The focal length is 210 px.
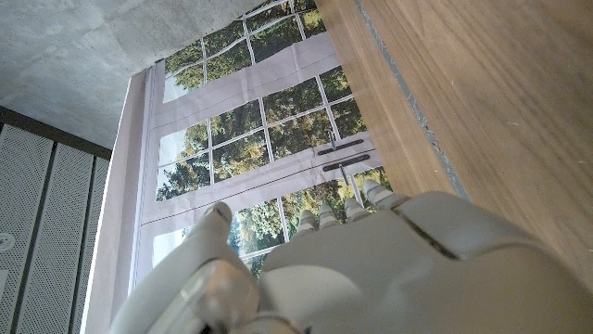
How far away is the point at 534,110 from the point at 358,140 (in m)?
0.440

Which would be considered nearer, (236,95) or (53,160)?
(236,95)

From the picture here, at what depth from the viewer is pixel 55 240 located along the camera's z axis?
1063mm

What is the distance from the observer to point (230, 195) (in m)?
0.615

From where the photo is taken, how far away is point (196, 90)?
0.814m

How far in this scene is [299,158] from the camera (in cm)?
59.4

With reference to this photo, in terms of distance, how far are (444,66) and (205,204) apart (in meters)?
0.620

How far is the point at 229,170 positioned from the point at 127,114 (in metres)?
0.576

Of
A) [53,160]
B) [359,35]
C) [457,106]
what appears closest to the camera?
[457,106]

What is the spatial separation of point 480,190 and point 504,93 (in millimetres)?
95

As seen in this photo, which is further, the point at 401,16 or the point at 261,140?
the point at 261,140

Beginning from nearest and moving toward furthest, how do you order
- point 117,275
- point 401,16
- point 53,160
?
point 401,16 → point 117,275 → point 53,160

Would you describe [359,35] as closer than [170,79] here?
Yes

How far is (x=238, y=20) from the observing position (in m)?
0.877

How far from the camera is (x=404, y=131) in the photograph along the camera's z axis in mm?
344

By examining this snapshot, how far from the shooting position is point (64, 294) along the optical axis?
3.391 feet

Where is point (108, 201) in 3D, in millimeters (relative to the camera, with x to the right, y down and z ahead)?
(-631, 92, 711)

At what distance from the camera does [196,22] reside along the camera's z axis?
0.899m

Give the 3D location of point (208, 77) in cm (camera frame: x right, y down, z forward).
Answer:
(-33.1, -34.8, 82.0)

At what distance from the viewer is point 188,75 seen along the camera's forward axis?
859mm

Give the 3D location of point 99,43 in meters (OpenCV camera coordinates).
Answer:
(-0.833, -0.515, 0.893)

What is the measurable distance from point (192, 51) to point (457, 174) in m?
1.041

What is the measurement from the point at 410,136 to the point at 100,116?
62.83 inches
